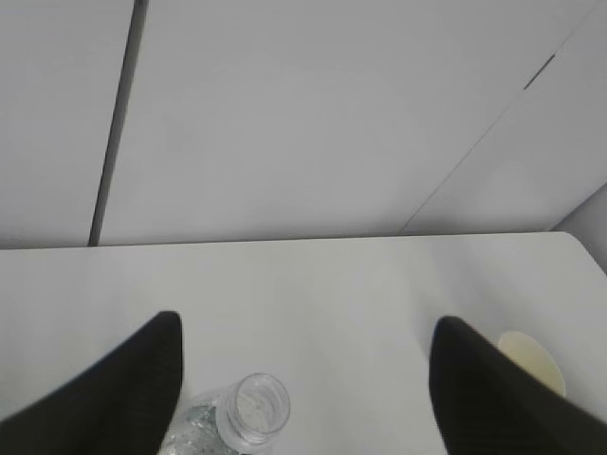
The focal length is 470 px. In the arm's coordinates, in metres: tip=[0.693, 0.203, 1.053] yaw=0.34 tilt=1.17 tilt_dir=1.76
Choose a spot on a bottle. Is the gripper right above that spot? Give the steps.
Bottle: at (237, 419)
Going straight down, the gripper lands: below the image
Offset right in the image ~ 0.009 m
Offset up in the image ~ 0.021 m
Image right, in the arm's axes = (cos(yaw), sin(yaw)) = (cos(0.34), sin(0.34)) = (0.943, 0.333)
Image up, in the arm's axes = (-sin(yaw), cos(yaw)) = (-0.333, 0.943)
Move = offset right * image right + offset up * image up = 0.009 * (0.943, 0.333) + 0.021 * (-0.333, 0.943) = (0.001, 0.023) m
New position = tip + move = (0.693, 0.203) + (0.001, 0.023) = (0.694, 0.226) m
Length of the move = sqrt(0.001**2 + 0.023**2) = 0.023 m
Lined up (within 0.02 m)? 0.023 >= 0.02, so no
